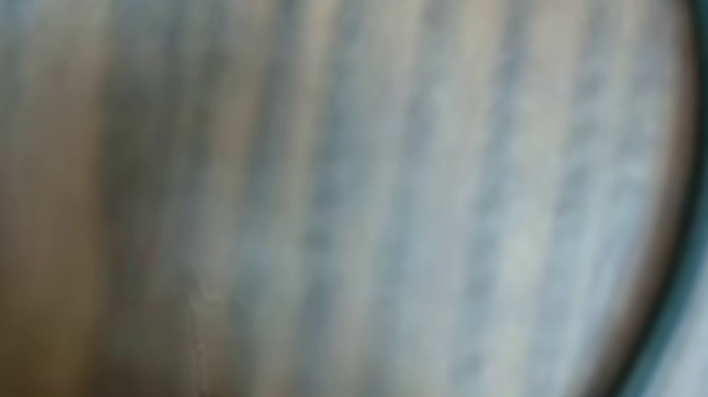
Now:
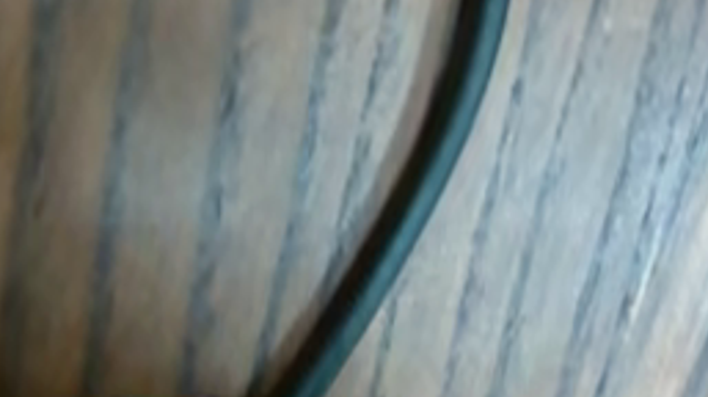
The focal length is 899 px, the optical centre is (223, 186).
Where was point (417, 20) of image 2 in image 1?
[646, 203]
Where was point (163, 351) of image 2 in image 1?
out of view
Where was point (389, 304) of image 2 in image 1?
out of view
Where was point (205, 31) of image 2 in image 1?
[457, 220]
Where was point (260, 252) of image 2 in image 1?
out of view
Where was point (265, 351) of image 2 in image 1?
out of view
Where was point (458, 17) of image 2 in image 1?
[684, 200]
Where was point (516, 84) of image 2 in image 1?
out of view
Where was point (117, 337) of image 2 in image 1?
out of view
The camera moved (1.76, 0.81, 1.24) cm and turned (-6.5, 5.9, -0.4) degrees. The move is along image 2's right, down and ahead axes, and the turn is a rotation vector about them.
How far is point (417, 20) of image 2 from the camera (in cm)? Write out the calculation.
In image 1: (646, 203)
Lens distortion: small
Corrected for the turn = (646, 203) rotated by (6.5, -5.9, 0.4) degrees = (539, 105)
Parallax in x = 539 - 417 = 122 px
Pixels from centre = 539 - 223 = 316 px
Depth = (focal length * move right - pixels from centre * move ahead) / parallax = (899 * 1.76 - 316 * 1.24) / 122 = (1582.24 - 391.84) / 122 = 1190.4 / 122 = 9.8 cm
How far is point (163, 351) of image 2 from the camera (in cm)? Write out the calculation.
In image 1: out of view, so can't triangulate
Depth ≈ 9.6 cm
